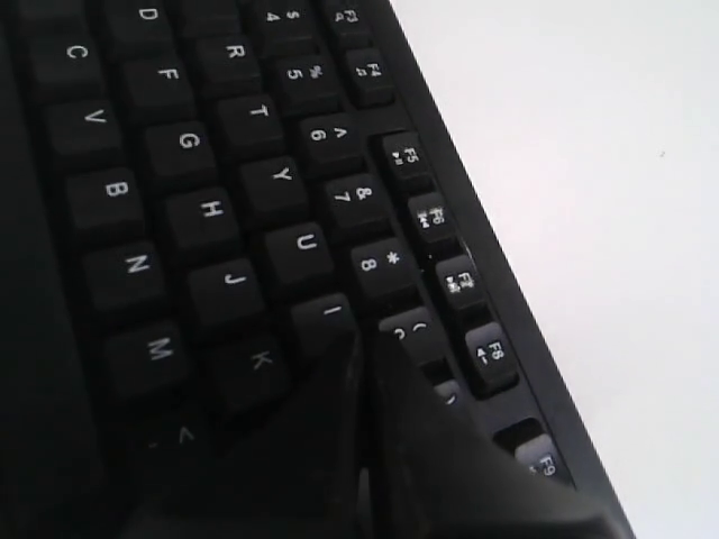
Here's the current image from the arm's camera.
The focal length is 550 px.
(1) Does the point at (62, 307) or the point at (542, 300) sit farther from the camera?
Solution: the point at (542, 300)
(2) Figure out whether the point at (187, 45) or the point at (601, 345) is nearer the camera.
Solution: the point at (187, 45)
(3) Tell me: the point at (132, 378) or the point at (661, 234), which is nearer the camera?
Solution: the point at (132, 378)
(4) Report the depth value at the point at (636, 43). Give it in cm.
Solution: 24.4 centimetres
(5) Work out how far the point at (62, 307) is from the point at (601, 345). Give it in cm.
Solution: 15.6 centimetres
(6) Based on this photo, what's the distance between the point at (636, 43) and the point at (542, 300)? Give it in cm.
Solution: 13.8 centimetres
